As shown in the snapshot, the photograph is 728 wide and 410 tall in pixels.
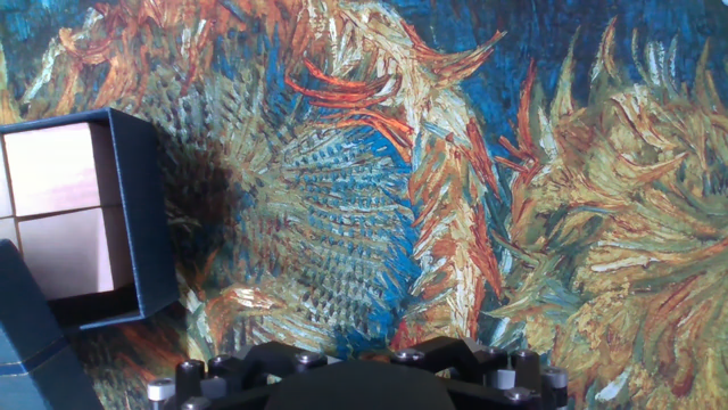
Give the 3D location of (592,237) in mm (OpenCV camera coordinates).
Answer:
(188, 31, 431)

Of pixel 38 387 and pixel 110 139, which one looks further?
pixel 110 139

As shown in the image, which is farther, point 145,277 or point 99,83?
point 99,83

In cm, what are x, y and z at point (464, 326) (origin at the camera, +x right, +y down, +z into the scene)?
(8.1, 10.5, 42.8)

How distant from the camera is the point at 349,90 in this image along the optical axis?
1.401 feet

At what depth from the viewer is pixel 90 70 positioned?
1.388 feet

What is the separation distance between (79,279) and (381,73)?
0.903ft

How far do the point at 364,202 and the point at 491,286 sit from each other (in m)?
0.127

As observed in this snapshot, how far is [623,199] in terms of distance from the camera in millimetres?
431

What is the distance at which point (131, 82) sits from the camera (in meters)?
0.424

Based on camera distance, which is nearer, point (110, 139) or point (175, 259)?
point (110, 139)

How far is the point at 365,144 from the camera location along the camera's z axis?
427 millimetres

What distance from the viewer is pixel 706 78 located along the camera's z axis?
0.433 meters

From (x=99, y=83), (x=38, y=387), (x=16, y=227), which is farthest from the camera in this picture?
(x=99, y=83)

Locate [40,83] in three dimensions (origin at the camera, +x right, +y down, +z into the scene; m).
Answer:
(-0.268, -0.095, 0.423)

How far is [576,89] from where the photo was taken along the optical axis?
430 mm

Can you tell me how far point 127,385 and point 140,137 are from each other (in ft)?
0.665

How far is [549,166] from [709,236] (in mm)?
147

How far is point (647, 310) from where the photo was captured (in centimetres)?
43.2

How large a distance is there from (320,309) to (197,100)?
200 millimetres

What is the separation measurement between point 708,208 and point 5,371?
539 millimetres

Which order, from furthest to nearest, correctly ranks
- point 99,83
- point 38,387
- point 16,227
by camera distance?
1. point 99,83
2. point 16,227
3. point 38,387

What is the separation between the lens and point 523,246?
43.0 cm
